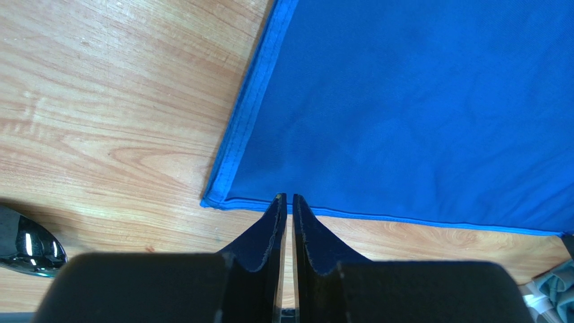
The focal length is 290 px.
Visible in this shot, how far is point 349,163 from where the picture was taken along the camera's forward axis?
188 millimetres

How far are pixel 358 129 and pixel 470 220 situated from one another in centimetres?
20.3

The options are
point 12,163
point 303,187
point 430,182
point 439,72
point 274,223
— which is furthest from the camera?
point 430,182

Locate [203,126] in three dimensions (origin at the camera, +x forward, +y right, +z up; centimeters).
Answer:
(14.3, -4.3, 1.8)

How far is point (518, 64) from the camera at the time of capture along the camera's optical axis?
0.553 ft

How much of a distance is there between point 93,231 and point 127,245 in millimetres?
23

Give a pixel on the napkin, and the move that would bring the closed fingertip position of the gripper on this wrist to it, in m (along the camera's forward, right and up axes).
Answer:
(404, 101), offset (0.016, 0.065, 0.055)

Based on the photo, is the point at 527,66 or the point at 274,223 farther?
the point at 527,66

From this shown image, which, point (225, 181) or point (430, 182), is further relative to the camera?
point (430, 182)

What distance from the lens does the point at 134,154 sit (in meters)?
0.14

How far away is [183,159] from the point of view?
15.2cm

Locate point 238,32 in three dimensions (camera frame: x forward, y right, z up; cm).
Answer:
(11.7, -2.1, 5.3)

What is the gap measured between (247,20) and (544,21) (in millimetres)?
157

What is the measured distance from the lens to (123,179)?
15.1 centimetres

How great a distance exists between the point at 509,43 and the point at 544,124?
0.326ft

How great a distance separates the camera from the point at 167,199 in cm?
16.8

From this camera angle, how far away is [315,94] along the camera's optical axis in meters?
0.15

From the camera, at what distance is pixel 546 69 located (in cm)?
17.7
